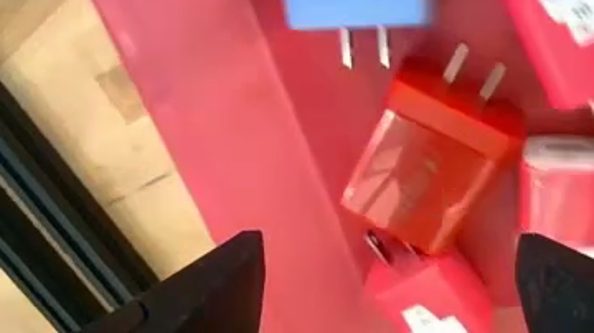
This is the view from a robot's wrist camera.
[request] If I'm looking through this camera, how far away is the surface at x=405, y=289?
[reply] About 0.194 m from the camera.
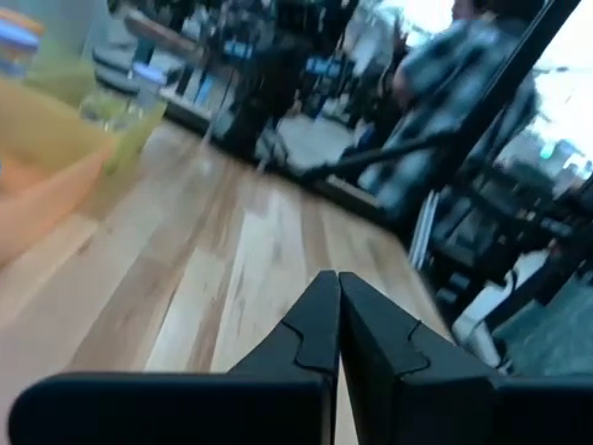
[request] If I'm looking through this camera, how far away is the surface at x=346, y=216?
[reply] About 0.682 m from the camera.
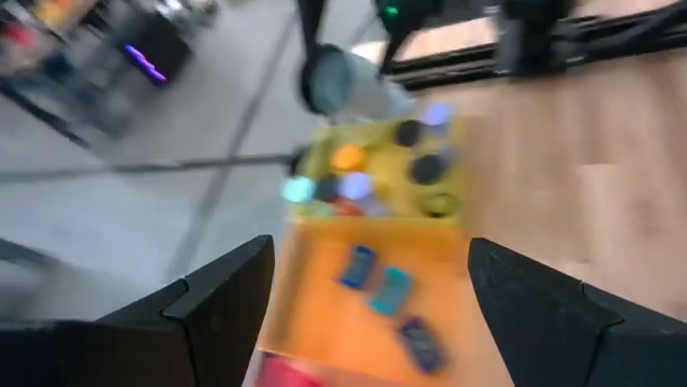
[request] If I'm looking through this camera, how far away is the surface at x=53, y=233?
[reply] About 2.667 m from the camera.
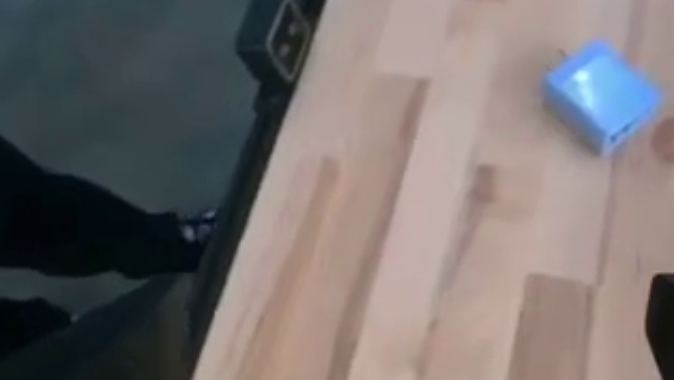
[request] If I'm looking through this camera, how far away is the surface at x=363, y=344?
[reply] About 0.413 m from the camera.
